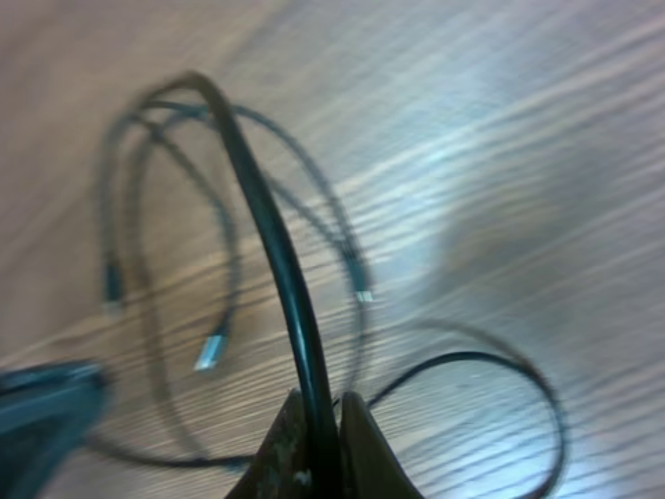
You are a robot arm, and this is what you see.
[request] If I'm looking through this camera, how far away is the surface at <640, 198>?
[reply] approximately 234mm
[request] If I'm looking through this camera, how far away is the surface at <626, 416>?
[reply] approximately 251mm
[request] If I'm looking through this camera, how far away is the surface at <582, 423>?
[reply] approximately 258mm
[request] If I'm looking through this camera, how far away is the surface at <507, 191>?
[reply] approximately 253mm
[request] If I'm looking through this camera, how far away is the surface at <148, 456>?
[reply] approximately 357mm
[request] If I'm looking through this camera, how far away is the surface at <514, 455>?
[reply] approximately 273mm
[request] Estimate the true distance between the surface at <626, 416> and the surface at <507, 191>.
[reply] approximately 144mm
